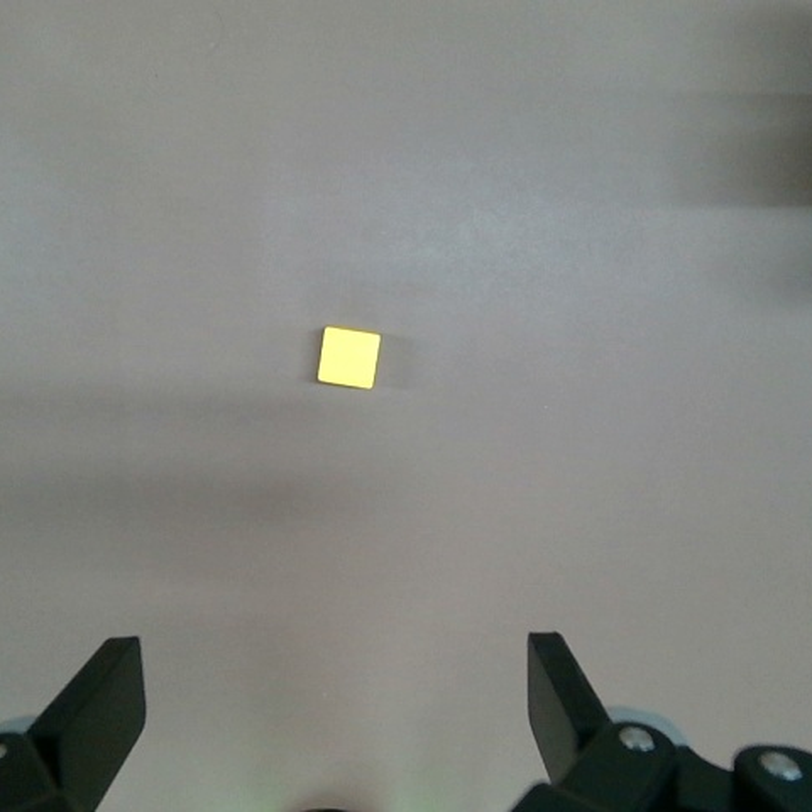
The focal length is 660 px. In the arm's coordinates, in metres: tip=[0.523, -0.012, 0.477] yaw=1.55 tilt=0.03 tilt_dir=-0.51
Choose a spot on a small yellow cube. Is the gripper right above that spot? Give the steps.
Small yellow cube: at (351, 351)
Where the gripper would land: (370, 400)
Offset right in the image ≈ -0.015 m
Offset up in the image ≈ 0.051 m
Image right, in the arm's axes = (cos(yaw), sin(yaw)) = (cos(1.55), sin(1.55)) = (0.021, 1.000)
Image up, in the arm's axes = (-sin(yaw), cos(yaw)) = (-1.000, 0.021)
Move = offset right × image right + offset up × image up = -0.015 × (0.021, 1.000) + 0.051 × (-1.000, 0.021) = (-0.051, -0.014) m
Target = tip + move = (0.523, -0.012) + (-0.051, -0.014) = (0.472, -0.026) m
Length of the move = √((-0.051)² + (-0.014)²) = 0.053 m
Lined up (within 0.02 m)? 0.053 ≥ 0.02, so no
